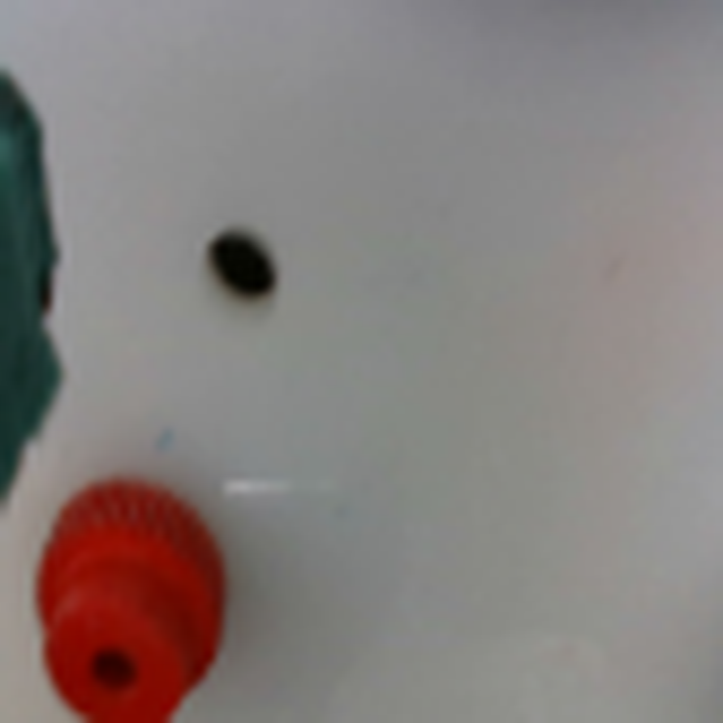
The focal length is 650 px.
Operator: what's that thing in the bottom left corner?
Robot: It's a red plastic-looking part with a ridged rim and a hole in its end.
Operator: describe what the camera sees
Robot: A pale, whitish surface with a red ridged part, a small dark oval spot and a green object cut off at the left edge.
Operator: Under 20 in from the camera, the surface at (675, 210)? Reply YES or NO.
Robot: YES
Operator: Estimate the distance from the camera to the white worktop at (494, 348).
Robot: 10.4 in
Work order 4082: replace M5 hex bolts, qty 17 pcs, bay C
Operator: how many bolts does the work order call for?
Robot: 17 pcs
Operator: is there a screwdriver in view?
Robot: No, there's no screwdriver in view.
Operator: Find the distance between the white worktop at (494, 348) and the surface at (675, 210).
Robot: 3.7 in
